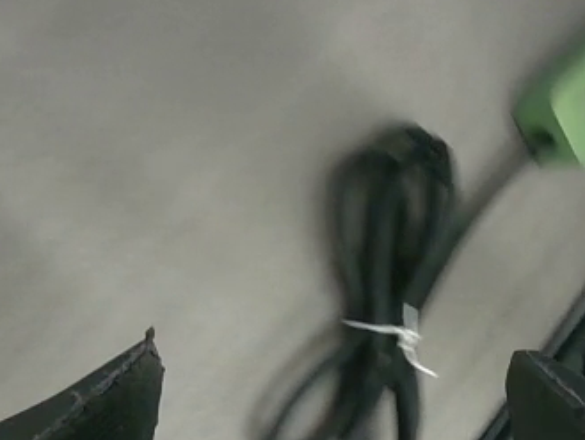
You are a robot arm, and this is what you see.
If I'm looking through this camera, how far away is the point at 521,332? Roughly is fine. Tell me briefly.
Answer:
In this image, the depth of the point at 521,332 is roughly 15 inches.
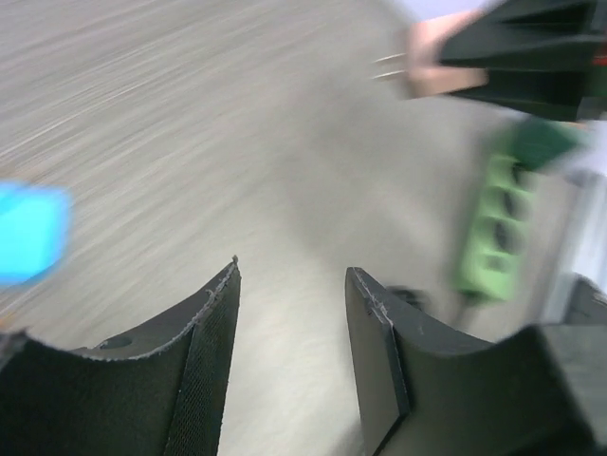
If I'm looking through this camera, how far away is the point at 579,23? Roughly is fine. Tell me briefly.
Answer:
In this image, the depth of the point at 579,23 is roughly 7 inches.
